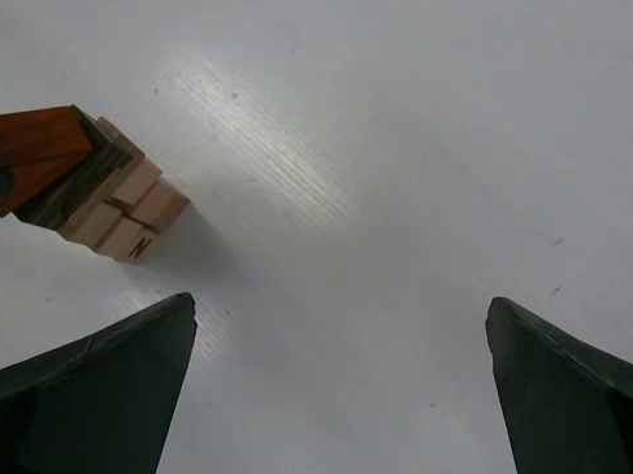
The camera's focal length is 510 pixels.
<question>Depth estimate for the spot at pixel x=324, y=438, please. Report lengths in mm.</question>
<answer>363 mm.</answer>
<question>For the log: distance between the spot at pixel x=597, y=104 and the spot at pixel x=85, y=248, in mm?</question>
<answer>408 mm.</answer>
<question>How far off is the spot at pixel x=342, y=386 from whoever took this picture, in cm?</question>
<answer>36.7 cm.</answer>
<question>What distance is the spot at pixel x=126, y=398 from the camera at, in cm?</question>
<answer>11.1 cm.</answer>
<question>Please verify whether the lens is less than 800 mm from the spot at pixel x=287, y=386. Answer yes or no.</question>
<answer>Yes.</answer>
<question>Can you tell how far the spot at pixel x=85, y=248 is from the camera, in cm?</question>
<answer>40.2 cm.</answer>
